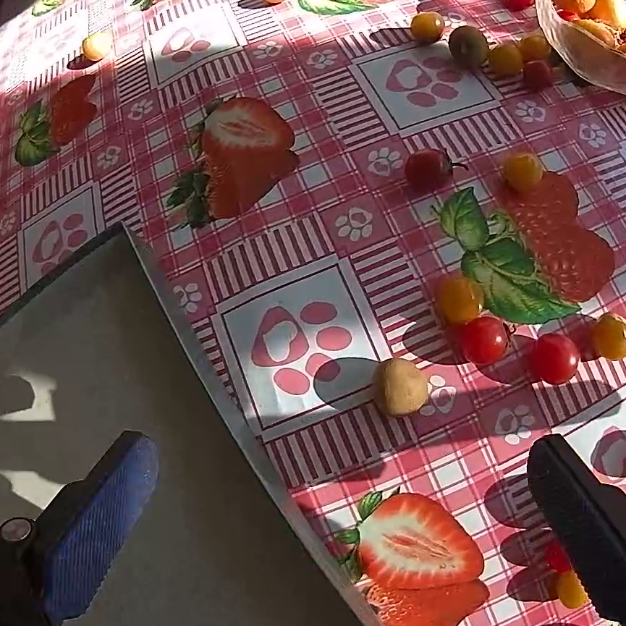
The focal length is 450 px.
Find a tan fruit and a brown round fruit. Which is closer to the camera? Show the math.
Tan fruit: pixel (401, 386), depth: about 18.6 cm
Brown round fruit: pixel (465, 43), depth: about 23.2 cm
Compare the depths: 18.6 < 23.2
Closer to the camera: tan fruit
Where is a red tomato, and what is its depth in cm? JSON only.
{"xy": [553, 360], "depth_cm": 18.4}
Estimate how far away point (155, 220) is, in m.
0.246
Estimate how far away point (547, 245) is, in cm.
21.5
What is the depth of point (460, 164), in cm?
23.1
